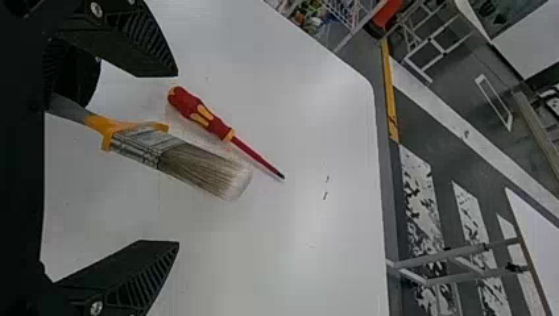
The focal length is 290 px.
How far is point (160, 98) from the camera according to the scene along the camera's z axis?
387mm

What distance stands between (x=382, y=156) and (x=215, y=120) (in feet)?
6.23

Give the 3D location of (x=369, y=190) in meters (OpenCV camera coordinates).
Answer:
(0.167, 0.065, 0.557)

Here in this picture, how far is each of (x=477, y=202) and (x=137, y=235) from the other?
313.0 cm

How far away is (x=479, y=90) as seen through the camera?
4.91 m

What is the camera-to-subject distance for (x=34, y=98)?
83 millimetres

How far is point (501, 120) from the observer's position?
4816mm

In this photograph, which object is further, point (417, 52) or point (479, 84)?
point (479, 84)

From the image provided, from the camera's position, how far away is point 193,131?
391 millimetres

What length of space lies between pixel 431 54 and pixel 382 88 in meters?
1.42

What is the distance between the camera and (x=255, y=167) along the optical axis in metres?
0.42

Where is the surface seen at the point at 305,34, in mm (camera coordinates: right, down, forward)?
(52, -301, 704)

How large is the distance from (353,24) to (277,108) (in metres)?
0.89

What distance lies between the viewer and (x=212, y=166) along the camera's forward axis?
0.20m

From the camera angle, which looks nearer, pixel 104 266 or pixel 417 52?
pixel 104 266

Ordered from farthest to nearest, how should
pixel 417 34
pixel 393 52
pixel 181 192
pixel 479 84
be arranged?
1. pixel 479 84
2. pixel 417 34
3. pixel 393 52
4. pixel 181 192

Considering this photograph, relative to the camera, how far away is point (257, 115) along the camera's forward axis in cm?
47.8

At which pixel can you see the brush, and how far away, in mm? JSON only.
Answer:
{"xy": [177, 158], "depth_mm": 194}
